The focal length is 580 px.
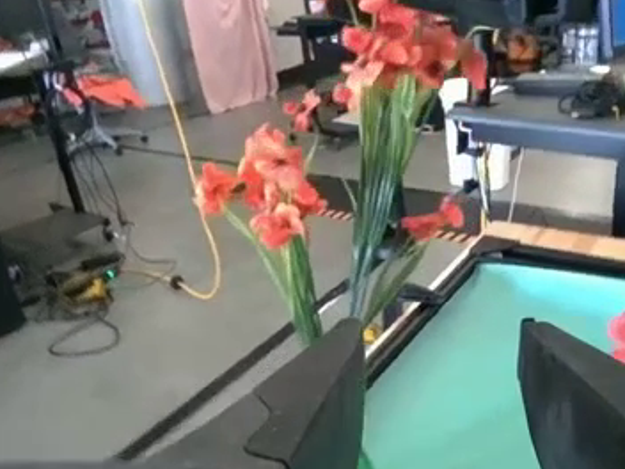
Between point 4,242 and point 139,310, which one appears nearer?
point 139,310

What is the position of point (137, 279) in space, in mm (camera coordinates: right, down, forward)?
(-812, 216, 2851)

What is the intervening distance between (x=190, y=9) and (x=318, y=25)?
1742mm

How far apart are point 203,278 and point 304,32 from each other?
221.2 cm

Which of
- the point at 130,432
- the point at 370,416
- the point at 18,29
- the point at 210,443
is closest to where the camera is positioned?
the point at 210,443

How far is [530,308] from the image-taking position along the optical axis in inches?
27.88

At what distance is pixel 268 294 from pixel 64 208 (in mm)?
1558

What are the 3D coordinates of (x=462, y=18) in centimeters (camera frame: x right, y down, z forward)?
(8.7, -12.4, 32.3)

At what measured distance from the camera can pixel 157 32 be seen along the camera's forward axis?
5483 millimetres

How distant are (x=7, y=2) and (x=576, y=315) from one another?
2.846 m

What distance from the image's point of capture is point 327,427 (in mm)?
72

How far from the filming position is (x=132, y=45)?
17.916ft

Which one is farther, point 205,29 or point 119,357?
point 205,29

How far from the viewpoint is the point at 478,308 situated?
72.6 cm

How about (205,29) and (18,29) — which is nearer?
(18,29)

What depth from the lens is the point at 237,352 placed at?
2203 mm

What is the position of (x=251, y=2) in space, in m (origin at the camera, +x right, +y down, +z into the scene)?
(-0.548, -2.154, 5.499)

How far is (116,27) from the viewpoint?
537.2cm

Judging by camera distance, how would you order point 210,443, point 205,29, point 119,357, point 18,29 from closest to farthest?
point 210,443 → point 119,357 → point 18,29 → point 205,29

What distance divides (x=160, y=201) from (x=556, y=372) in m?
3.813

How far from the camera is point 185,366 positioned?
2172mm

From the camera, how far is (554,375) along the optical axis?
8.2 centimetres

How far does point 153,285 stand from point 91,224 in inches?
27.92
